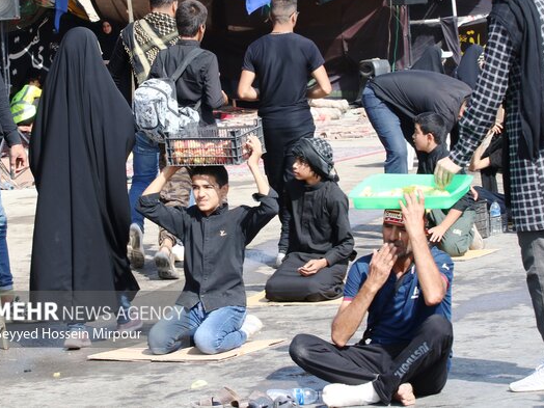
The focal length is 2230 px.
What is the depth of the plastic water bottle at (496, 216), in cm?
1823.2
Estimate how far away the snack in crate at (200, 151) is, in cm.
1209.5
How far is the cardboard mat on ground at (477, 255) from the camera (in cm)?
1641.9
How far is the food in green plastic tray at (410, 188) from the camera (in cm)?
915.3
